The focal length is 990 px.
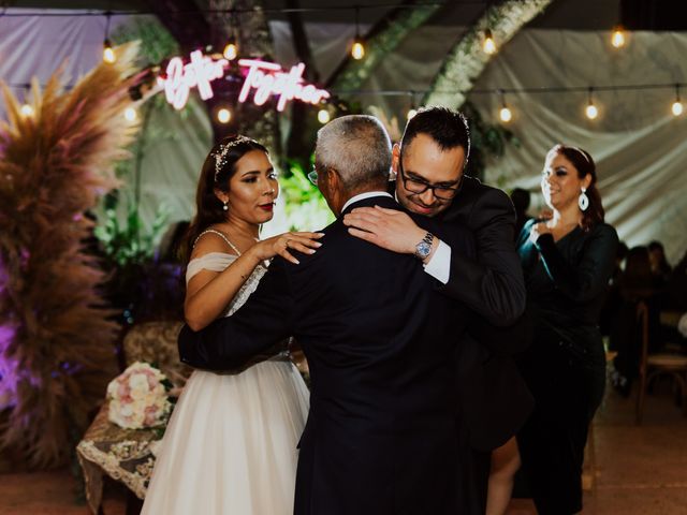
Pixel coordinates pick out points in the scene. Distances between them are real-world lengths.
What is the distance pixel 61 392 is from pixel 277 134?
12.7 ft

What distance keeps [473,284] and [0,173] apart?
13.5ft

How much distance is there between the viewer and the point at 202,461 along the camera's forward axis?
3.13 meters

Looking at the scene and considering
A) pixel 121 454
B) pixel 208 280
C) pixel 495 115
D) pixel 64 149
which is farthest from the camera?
pixel 495 115

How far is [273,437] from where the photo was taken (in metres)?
3.17

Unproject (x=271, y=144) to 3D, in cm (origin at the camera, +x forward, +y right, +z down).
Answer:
(895, -65, -102)

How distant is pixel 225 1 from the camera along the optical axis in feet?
29.0

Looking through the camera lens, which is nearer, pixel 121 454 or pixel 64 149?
pixel 121 454

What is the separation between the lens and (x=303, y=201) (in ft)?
26.5

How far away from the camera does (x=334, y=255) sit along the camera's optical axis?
2475 millimetres

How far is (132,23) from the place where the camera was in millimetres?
10695

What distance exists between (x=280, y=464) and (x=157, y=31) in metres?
8.35

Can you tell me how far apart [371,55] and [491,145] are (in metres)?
1.59

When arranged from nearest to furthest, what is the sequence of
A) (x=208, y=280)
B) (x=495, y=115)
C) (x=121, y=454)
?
(x=208, y=280) → (x=121, y=454) → (x=495, y=115)

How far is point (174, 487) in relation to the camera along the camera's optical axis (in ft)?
10.3

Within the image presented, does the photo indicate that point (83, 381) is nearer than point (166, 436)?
No

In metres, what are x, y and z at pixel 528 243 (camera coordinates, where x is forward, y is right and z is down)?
(4.42, 0.82, -0.06)

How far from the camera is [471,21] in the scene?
1041 centimetres

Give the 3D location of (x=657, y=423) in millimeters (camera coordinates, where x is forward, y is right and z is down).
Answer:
(7684, 2426, 1281)

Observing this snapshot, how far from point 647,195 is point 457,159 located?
904 cm

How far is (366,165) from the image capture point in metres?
2.53

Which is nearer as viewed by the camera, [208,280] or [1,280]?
[208,280]

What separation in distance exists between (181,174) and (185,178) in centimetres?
6
